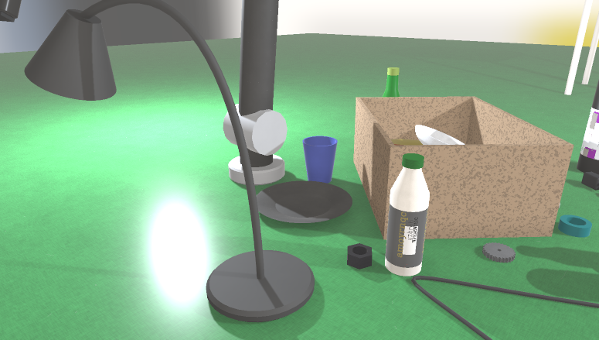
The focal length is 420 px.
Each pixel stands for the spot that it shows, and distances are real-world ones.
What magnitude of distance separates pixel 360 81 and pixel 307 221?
166.3 centimetres

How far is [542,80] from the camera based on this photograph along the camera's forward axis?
230.7cm

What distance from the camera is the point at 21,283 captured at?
624mm

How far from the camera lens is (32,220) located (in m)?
0.809

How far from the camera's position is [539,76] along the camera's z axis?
2.437m

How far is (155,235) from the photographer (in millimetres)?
751

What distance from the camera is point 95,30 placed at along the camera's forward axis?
21.14 inches

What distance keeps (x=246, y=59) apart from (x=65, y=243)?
1.628ft

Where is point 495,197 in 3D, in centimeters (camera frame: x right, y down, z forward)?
(33.3, 4.7, 69.9)

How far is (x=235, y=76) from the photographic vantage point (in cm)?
249.4

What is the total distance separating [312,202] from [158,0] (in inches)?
19.29

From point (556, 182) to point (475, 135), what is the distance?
0.342 m

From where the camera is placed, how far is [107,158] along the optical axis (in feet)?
3.738

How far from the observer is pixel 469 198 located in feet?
2.292

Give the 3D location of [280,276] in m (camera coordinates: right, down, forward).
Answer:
(-0.027, 0.153, 0.600)

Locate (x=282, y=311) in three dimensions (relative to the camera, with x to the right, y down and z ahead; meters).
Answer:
(-0.022, 0.183, 0.536)

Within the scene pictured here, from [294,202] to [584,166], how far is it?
729 millimetres
